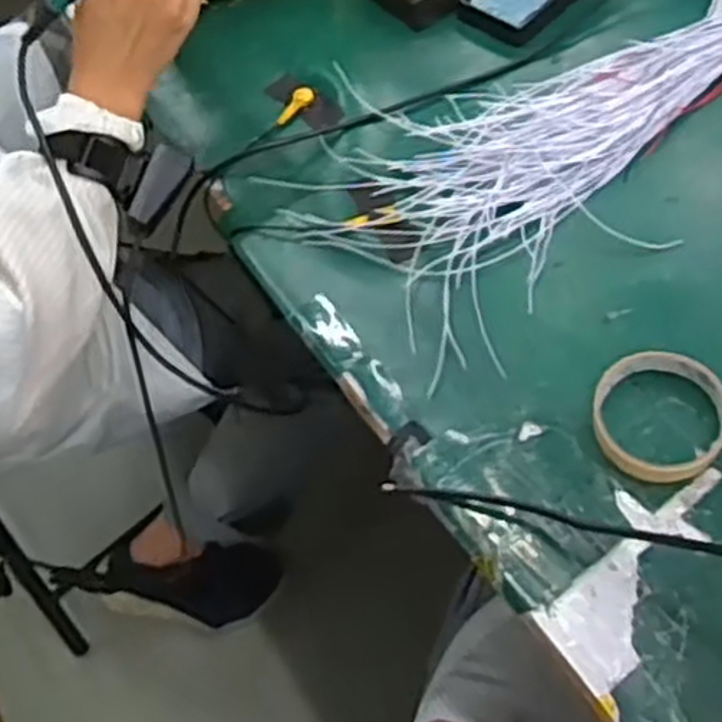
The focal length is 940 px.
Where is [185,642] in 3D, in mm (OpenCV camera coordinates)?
(-218, 353, 1268)

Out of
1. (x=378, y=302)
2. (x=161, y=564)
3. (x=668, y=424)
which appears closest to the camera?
(x=668, y=424)

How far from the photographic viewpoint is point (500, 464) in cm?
58.9

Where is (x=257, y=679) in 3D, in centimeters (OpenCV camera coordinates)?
(-12.6, 39.9, 125.8)

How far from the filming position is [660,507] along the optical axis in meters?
0.56

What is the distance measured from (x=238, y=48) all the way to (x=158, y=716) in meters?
0.87

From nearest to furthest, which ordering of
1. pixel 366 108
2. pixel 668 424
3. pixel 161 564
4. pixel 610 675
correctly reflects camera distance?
pixel 610 675
pixel 668 424
pixel 366 108
pixel 161 564

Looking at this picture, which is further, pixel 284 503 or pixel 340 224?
pixel 284 503

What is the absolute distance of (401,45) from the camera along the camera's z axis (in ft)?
2.58

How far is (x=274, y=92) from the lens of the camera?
776 mm

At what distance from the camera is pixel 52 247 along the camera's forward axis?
2.156 ft

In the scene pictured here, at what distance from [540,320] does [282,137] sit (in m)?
0.27

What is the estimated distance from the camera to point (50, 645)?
4.263 ft

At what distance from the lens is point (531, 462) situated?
586 millimetres

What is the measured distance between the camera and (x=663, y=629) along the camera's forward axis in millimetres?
528

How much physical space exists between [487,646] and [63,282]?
408mm

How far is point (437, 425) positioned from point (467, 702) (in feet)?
0.80

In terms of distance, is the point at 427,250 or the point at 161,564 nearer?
the point at 427,250

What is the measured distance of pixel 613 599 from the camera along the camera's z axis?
1.773 ft

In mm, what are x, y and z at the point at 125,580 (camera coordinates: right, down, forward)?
(-274, 256, 1181)

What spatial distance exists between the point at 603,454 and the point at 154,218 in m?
0.37

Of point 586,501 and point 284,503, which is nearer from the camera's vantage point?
point 586,501

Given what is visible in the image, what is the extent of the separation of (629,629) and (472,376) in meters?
0.18
